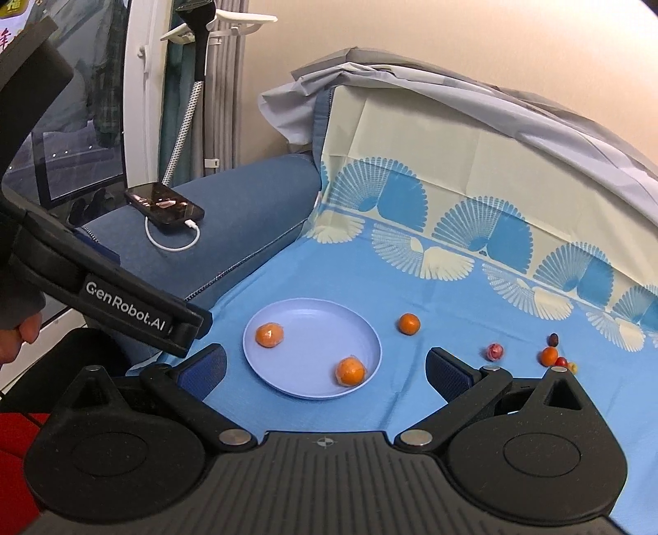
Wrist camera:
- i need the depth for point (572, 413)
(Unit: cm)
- approx. 5.3 centimetres
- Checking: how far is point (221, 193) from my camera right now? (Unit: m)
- approx. 0.540 metres
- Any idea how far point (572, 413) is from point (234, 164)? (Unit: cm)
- approx. 129.0 centimetres
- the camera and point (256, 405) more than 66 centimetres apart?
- no
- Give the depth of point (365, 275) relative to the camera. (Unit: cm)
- approx. 65.5 centimetres
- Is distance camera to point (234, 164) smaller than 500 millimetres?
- no
